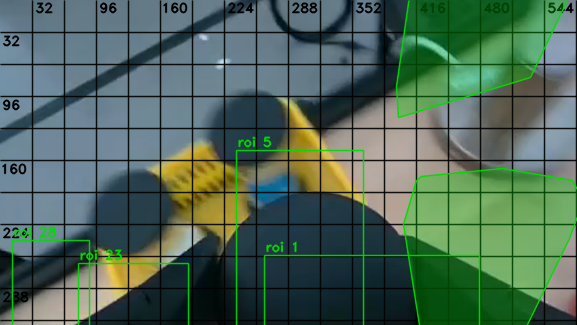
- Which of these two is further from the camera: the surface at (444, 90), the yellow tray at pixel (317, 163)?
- the surface at (444, 90)
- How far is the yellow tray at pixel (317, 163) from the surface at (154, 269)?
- approx. 12.5 cm
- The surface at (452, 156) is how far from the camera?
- approx. 29.6 cm
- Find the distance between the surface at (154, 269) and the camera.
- approx. 25.6 cm
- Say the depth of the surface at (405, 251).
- approx. 8.8 cm
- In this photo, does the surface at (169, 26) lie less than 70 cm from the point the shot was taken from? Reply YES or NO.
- NO
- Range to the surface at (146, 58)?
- approx. 167.1 cm
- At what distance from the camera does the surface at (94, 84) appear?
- approx. 164.7 cm
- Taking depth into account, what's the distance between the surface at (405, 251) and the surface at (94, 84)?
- approx. 179.5 cm
